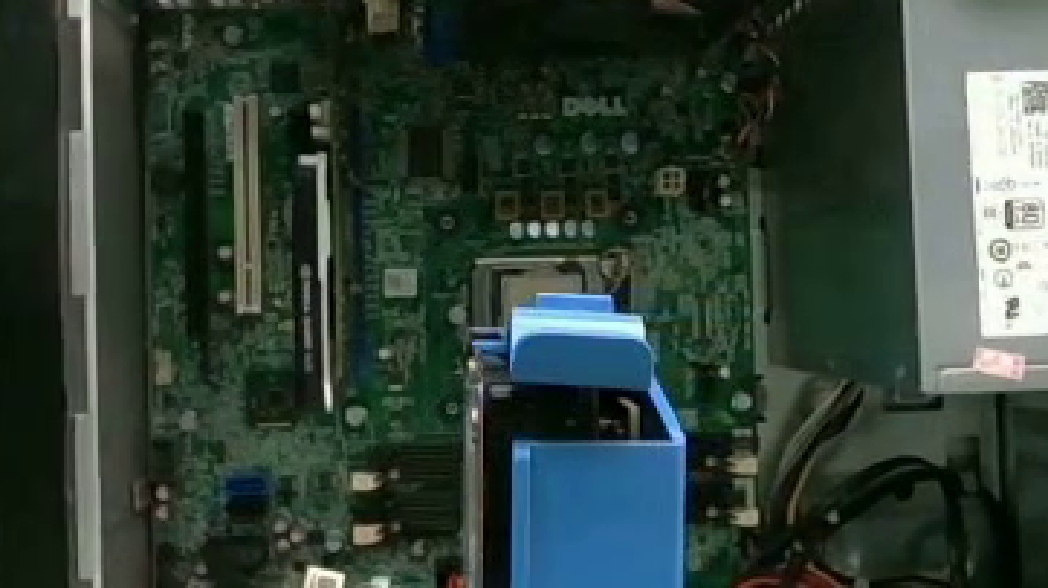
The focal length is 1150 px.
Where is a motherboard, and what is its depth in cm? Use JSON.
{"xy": [374, 172], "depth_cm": 46.2}
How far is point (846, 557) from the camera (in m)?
0.476
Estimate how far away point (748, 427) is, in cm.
46.6
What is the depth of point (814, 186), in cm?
41.6
